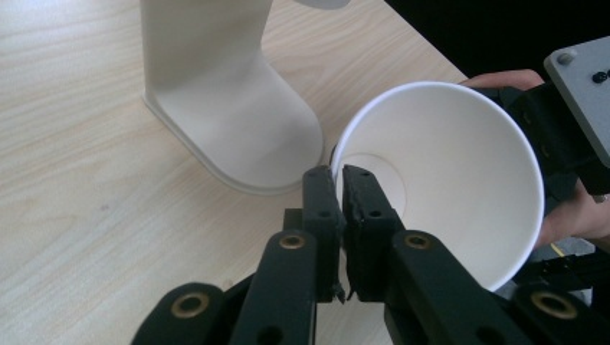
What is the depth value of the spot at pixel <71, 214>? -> Approx. 0.177 m.
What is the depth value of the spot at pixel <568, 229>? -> Approx. 0.190 m.
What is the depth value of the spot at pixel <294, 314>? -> Approx. 0.052 m.
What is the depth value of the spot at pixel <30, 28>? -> Approx. 0.221 m.
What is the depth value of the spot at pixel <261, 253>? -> Approx. 0.205 m.
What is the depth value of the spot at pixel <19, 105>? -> Approx. 0.193 m.
